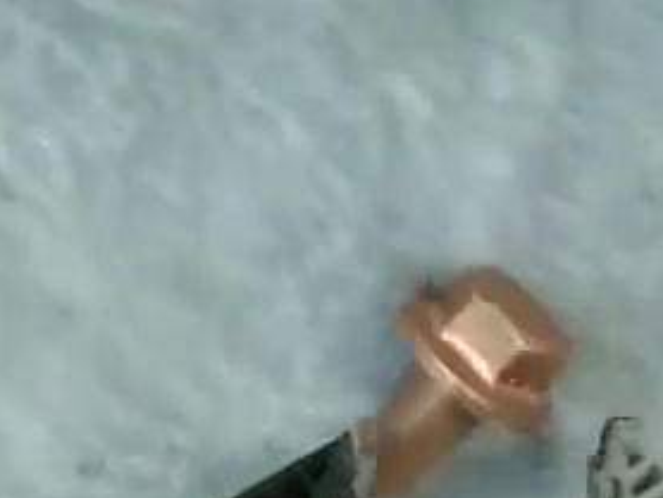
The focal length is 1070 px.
Input: So how far away from us is the copper bolt @ (475, 358) in this picture? Answer in centimetres. Answer in JSON.
Output: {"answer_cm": 11.0}
Input: how far between the copper bolt @ (475, 358) and pixel (380, 70)
Answer in centimetres. Answer in JSON.
Output: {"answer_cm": 3.1}
Input: Guess how far pixel (645, 360) is from the lens. Answer in centimetres. Answer in JSON.
Output: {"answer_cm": 12.6}
Input: Pixel (380, 70) — depth? Answer in centimetres. Answer in JSON.
Output: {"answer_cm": 11.2}
Input: In three-dimensional space, how far apart are pixel (327, 13) and pixel (645, 360)? Answer in centimetres. Answer in JSON.
Output: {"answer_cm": 5.5}
Input: Guess how far pixel (132, 308) is from the lens. Answer in centimetres. Answer in JSON.
Output: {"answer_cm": 12.1}
